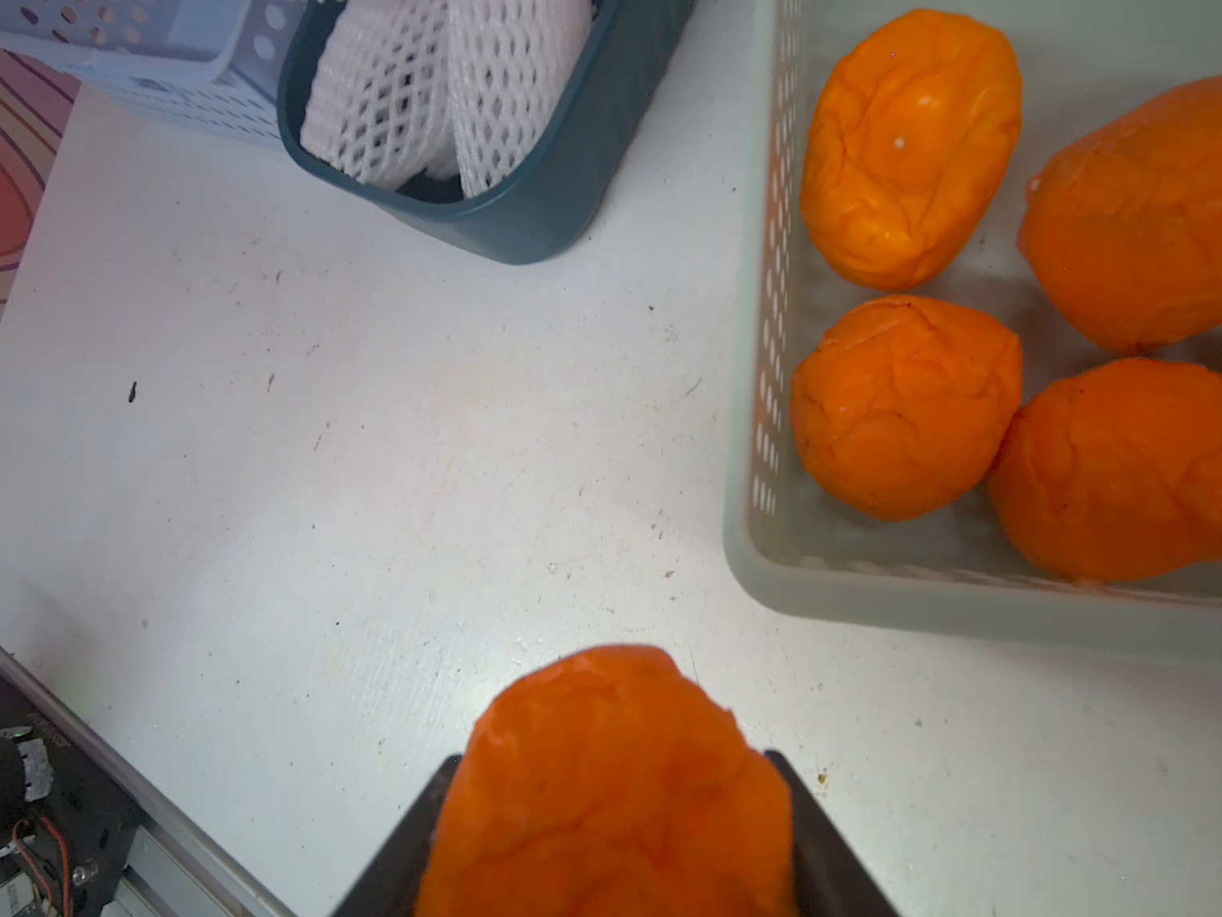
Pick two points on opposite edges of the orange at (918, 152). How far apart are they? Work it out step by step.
Physical span ≈ 6.3 cm
Endpoints: (814, 113), (1000, 183)
Span in the image = sqrt((1000 - 814)^2 + (183 - 113)^2) = 199 px
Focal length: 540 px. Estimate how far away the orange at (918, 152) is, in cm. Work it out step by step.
Depth = focal length * physical span / span in the image = 540 * 6.3 / 199 = 17.1 cm
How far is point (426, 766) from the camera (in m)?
0.258
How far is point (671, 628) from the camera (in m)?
0.229
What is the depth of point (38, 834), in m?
0.324
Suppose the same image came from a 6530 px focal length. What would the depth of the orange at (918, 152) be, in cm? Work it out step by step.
Depth = focal length * physical span / span in the image = 6530 * 6.3 / 199 = 206.7 cm
